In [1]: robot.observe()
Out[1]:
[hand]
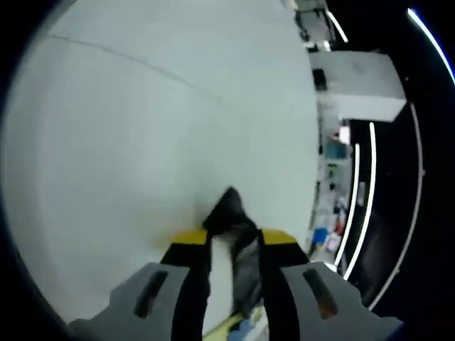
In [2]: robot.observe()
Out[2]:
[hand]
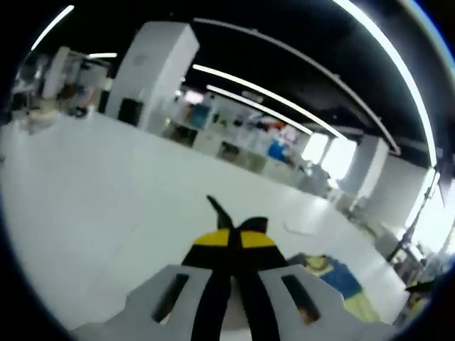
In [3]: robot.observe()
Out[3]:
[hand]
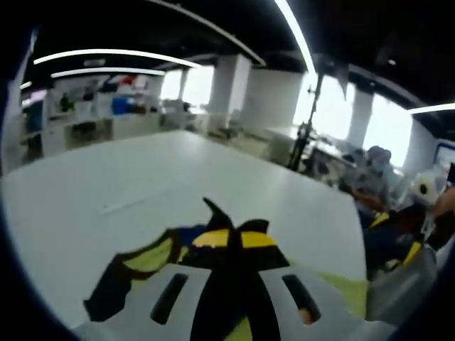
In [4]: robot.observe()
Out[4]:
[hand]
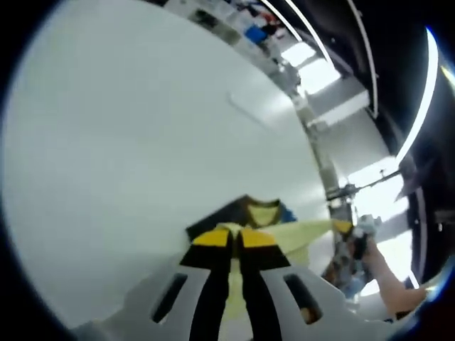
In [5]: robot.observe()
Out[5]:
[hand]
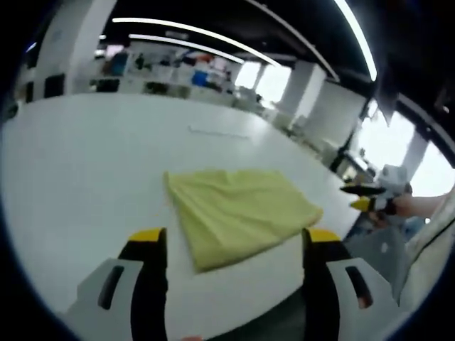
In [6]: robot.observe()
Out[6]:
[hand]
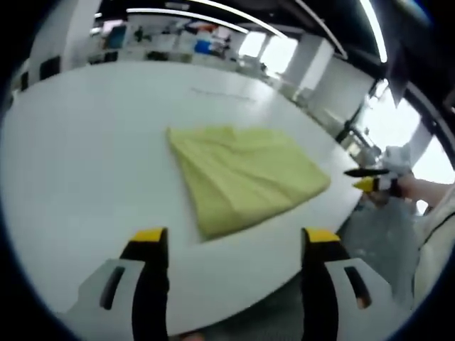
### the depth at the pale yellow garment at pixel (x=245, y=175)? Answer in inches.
I'd estimate 10.2 in.

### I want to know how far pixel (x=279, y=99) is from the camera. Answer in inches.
It's about 34.0 in away.

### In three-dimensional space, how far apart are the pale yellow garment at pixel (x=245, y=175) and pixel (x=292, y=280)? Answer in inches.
7.4 in

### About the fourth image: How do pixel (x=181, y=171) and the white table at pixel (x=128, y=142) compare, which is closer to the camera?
The white table at pixel (x=128, y=142).

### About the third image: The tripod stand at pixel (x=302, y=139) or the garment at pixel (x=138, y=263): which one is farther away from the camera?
That's the tripod stand.

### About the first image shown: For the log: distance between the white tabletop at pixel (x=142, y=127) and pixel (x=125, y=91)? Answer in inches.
1.0 in or so.

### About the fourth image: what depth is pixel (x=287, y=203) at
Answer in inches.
Roughly 15.8 in.

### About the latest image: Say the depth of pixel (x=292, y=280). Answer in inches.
Roughly 6.0 in from the viewpoint.

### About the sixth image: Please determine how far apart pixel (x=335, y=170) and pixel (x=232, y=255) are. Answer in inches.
~17.9 in

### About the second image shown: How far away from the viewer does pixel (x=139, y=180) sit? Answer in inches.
17.1 in from the camera.

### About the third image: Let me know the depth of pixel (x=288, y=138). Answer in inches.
Estimated at 81.2 in.

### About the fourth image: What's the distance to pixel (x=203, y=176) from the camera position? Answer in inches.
About 9.4 in.

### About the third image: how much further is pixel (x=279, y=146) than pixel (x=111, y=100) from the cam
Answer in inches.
About 37.2 in.

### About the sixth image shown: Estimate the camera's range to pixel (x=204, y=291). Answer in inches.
The depth is 4.6 in.

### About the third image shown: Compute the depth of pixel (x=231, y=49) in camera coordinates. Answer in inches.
Roughly 131.8 in from the viewpoint.

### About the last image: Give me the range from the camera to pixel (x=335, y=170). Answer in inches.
Roughly 17.1 in from the viewpoint.

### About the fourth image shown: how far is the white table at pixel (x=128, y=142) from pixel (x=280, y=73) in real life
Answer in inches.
It comes to 102.3 in.

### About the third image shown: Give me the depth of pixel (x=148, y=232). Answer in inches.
Roughly 9.7 in.

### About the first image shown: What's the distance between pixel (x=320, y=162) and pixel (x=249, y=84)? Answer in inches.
Just about 89.3 in.

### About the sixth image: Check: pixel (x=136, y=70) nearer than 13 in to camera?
No

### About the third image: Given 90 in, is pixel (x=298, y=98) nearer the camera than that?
No

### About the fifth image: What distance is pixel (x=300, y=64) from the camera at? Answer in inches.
The depth is 141.5 in.

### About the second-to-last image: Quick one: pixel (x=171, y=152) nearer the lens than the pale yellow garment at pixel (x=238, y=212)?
No

